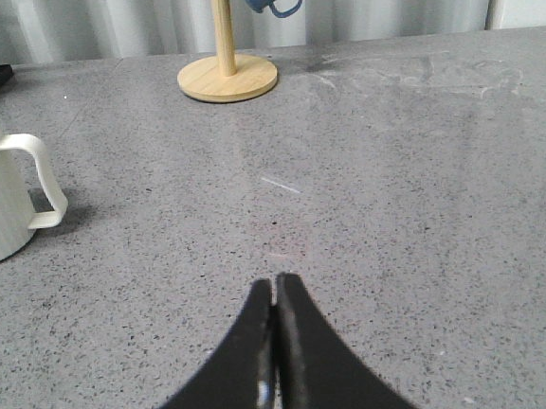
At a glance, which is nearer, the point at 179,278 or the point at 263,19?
the point at 179,278

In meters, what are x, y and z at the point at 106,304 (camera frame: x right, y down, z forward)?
(-0.110, 0.066, 0.312)

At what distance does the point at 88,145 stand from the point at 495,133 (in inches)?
16.09

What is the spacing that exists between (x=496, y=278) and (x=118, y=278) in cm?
25.3

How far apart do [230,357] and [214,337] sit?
0.704 ft

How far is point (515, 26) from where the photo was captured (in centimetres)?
68.5

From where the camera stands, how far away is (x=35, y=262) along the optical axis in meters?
0.349

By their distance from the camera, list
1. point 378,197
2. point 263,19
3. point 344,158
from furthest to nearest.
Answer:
point 263,19 → point 344,158 → point 378,197

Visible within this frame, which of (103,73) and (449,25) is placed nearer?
(103,73)

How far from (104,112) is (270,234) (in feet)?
1.006

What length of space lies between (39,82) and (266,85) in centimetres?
32.4

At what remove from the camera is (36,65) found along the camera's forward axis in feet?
2.282

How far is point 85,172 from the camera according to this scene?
0.446 m

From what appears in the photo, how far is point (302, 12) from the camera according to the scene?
69.6 centimetres

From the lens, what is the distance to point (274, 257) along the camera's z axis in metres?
0.335

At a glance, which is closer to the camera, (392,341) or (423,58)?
(392,341)

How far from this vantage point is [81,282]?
0.329 metres

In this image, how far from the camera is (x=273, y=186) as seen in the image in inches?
16.00

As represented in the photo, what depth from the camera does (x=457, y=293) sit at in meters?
0.298

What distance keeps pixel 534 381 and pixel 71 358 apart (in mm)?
257

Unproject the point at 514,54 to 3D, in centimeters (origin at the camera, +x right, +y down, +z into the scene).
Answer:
(31.2, -19.4, 60.2)

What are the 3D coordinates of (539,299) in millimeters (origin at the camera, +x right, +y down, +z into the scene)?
(163, 58, 291)

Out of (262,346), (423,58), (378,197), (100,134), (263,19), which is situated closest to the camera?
(262,346)
